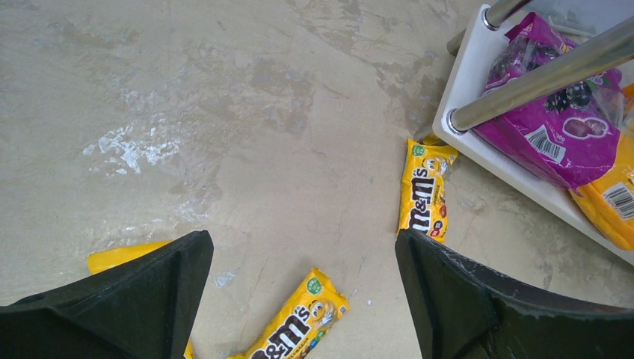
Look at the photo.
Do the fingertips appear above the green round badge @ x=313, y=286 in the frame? Yes.
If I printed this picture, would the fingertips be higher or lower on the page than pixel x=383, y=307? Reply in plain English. The fingertips are higher in the picture.
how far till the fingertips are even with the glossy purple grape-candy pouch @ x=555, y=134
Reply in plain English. Approx. 181 mm.
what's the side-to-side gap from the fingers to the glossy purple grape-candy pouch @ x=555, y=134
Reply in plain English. Best guess: 254 mm right.
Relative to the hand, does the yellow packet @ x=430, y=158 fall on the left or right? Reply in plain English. Going by the photo, right.
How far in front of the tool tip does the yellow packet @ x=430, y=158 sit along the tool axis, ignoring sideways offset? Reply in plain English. Around 190 mm to go.
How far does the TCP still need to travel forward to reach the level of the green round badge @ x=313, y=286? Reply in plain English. Roughly 52 mm ahead of the tips.
